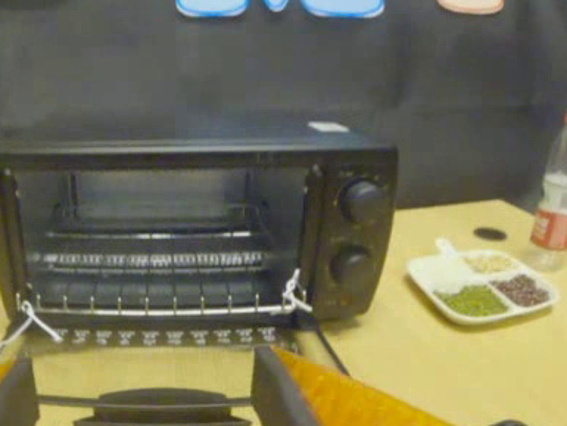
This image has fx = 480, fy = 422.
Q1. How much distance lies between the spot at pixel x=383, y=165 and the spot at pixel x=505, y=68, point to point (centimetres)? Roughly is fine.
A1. 68 centimetres

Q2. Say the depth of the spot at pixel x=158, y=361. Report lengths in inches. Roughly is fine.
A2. 16 inches

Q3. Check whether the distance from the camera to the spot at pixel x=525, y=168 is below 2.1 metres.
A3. Yes

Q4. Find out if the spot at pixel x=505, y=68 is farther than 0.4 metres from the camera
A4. Yes

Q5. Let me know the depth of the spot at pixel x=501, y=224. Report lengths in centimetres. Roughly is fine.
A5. 77 centimetres

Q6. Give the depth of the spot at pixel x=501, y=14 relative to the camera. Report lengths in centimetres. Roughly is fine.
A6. 85 centimetres

